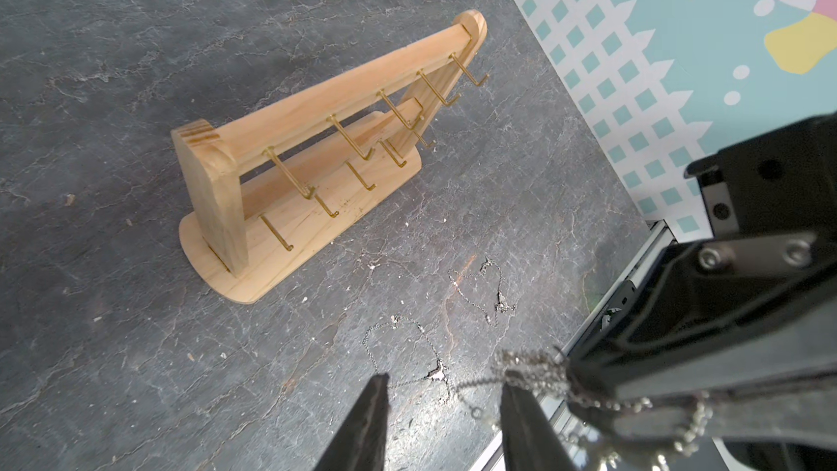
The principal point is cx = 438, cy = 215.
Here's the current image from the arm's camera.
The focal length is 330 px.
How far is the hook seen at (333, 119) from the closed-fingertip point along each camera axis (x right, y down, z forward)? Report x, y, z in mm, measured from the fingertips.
(-63, -99, 94)
